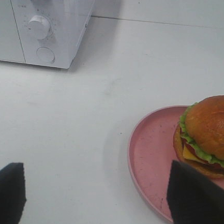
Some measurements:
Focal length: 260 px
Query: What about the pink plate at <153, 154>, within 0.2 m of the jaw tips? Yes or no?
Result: No
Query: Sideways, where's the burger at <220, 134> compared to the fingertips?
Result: 16 cm to the right
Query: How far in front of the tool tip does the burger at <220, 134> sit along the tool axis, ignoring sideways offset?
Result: 19 cm
